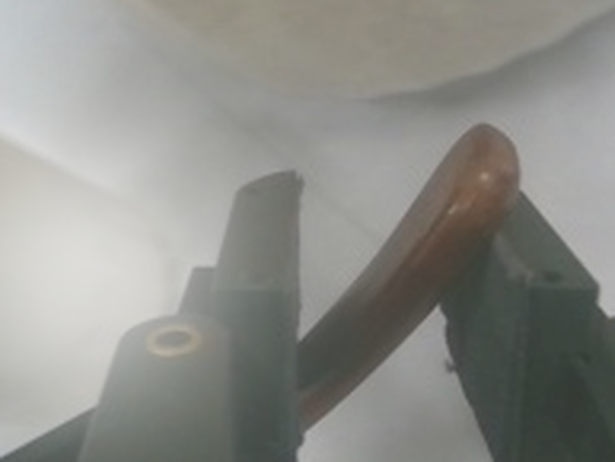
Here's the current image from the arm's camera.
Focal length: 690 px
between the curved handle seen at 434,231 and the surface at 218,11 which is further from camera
The surface at 218,11.
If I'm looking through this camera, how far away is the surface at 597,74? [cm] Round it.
~14 cm.
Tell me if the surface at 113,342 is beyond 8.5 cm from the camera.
Yes.
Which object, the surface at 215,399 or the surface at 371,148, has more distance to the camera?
The surface at 371,148.
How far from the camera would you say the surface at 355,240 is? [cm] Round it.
~16 cm.
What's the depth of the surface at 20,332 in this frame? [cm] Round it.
~14 cm.
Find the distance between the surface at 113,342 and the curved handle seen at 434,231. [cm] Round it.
~10 cm.
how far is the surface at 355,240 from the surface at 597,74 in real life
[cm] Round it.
~6 cm.
